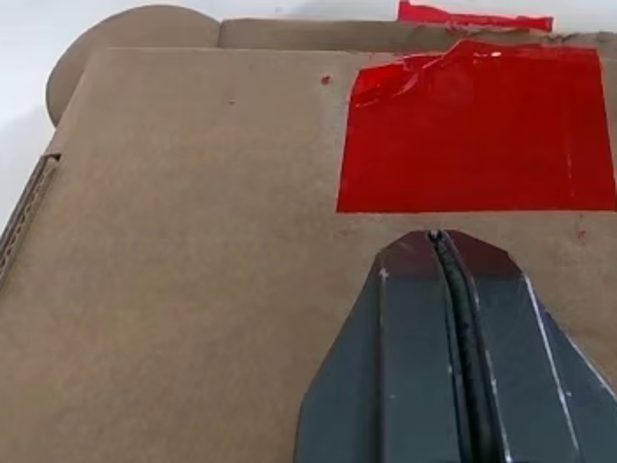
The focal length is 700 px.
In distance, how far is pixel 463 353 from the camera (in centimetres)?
6.6

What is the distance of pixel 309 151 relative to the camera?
4.75 inches

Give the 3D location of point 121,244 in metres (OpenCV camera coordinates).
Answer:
(-0.030, 0.002, 0.118)

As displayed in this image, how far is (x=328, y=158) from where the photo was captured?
11.9cm

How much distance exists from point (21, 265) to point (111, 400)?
0.104 feet

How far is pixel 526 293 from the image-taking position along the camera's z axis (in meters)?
0.073

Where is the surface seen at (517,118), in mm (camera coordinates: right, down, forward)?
(36, -20, 118)

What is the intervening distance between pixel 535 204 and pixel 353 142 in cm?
3.3

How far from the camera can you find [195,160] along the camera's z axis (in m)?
0.125

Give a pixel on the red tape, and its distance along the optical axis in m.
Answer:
(477, 128), 0.118 m

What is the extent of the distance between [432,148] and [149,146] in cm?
5.1

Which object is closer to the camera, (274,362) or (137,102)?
(274,362)

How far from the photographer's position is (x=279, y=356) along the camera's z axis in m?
0.100

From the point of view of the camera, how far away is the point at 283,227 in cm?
11.3

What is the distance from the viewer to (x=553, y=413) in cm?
5.9

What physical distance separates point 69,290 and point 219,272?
2.4cm
